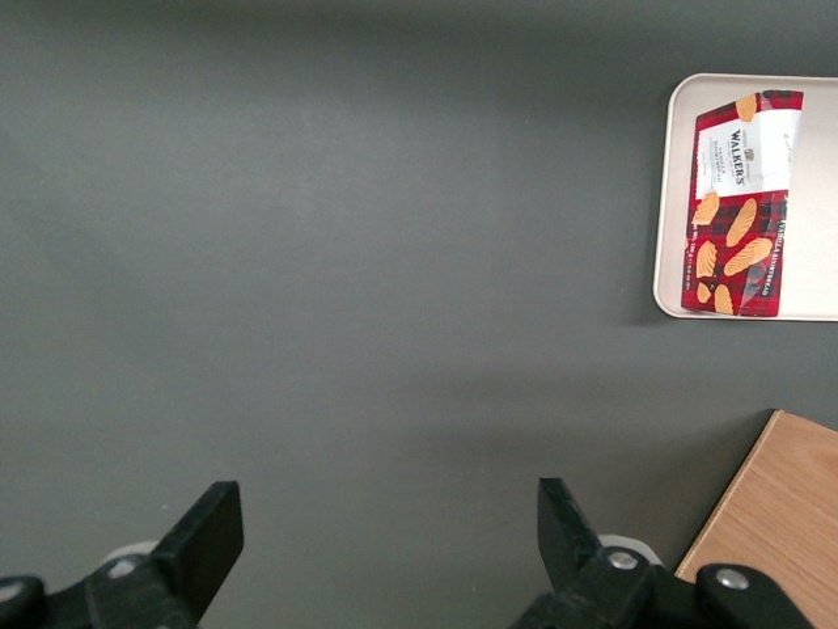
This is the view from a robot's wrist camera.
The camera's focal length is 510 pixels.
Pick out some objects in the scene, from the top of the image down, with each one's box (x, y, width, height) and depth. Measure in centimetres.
1. white tray: [653, 75, 185, 246], 58.5 cm
2. red cookie packet: [682, 90, 121, 227], 49.1 cm
3. brown wooden board: [676, 410, 162, 218], 53.4 cm

